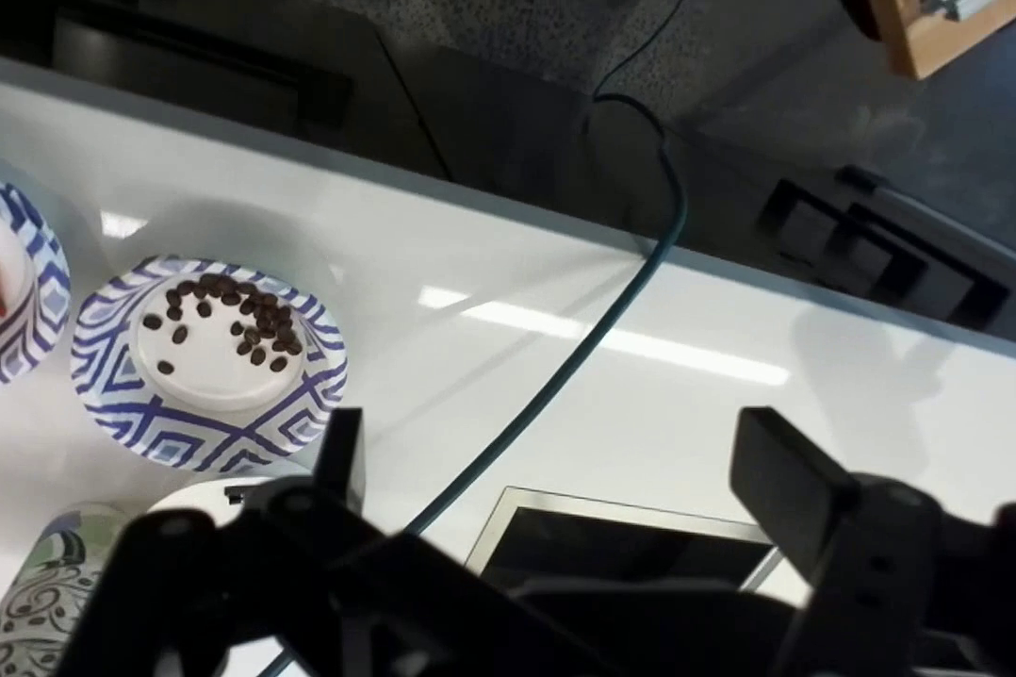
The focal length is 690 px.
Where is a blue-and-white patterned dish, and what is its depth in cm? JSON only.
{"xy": [186, 437], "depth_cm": 43.0}
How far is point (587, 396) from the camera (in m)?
0.48
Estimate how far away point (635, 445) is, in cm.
51.2
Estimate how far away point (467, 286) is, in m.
0.42
